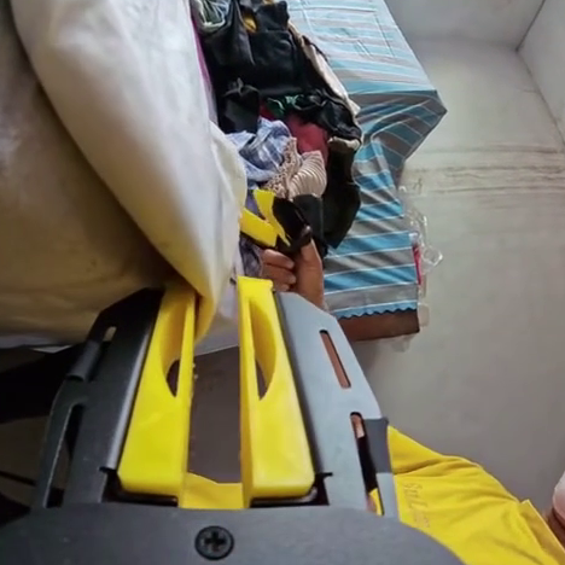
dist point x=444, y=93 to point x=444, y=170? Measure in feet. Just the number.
2.5
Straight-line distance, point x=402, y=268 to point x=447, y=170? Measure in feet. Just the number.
4.5
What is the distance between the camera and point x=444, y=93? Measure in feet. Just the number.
8.6
